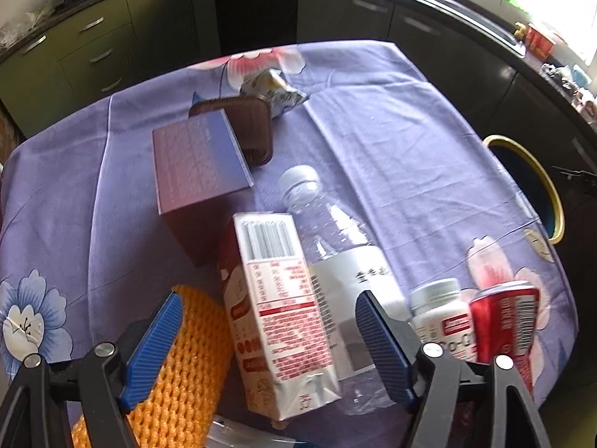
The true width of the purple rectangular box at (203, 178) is 5.4 centimeters.
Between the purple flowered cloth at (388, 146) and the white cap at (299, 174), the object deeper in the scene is the purple flowered cloth.
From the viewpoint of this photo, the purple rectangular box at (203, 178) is 14.9 centimeters away.
